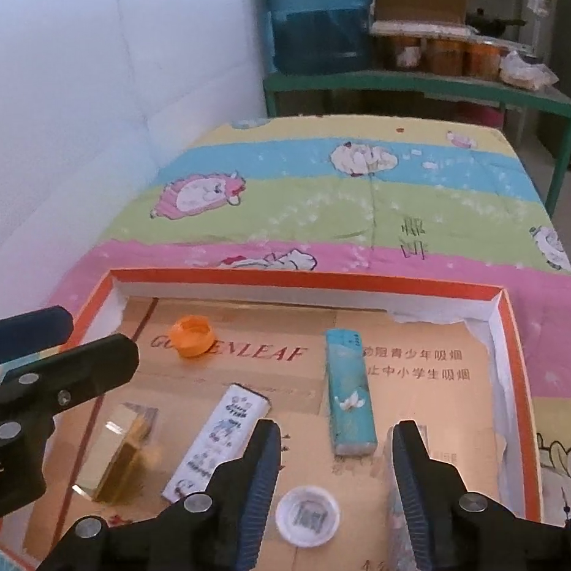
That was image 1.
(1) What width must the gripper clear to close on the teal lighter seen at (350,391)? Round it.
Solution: 1 inch
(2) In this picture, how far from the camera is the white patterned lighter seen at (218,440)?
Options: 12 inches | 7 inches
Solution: 7 inches
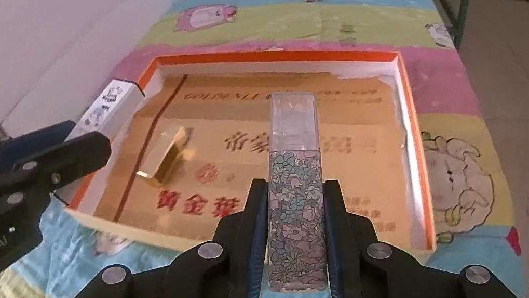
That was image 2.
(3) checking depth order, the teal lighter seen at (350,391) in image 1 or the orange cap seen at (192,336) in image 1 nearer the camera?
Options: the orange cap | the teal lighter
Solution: the teal lighter
